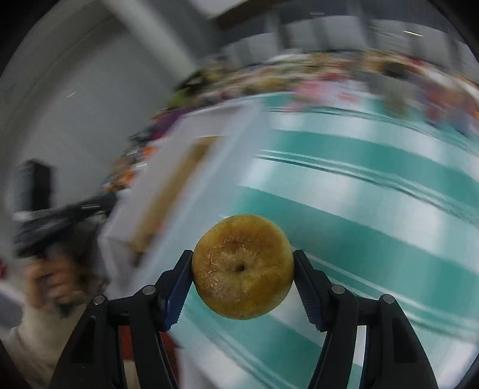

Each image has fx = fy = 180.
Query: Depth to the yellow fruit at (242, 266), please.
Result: Estimated at 3.8 in.
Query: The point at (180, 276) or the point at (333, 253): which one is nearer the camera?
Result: Pretty sure it's the point at (180, 276).
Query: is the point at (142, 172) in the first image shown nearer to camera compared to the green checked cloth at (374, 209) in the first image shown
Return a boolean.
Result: false
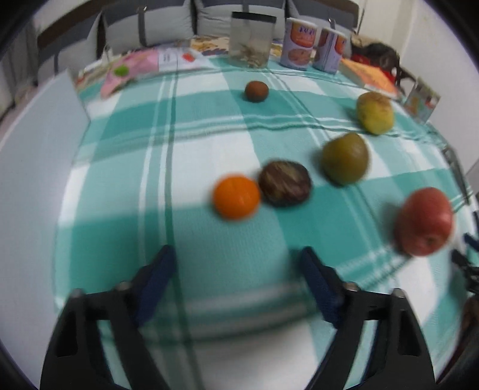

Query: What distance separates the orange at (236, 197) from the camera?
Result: About 4.6 in from the camera.
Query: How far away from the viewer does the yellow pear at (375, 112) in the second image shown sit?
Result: Maybe 6.9 in.
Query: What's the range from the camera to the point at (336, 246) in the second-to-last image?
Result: I'd say 9.2 in.
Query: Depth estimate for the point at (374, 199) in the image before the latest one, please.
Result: The point at (374, 199) in the image before the latest one sits about 9.1 in away.
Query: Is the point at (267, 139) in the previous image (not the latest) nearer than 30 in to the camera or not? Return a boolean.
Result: true
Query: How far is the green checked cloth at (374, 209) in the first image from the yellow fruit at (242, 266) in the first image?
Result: approx 9.3 in
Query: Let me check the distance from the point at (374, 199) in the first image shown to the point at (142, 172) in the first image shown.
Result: 22.8 in
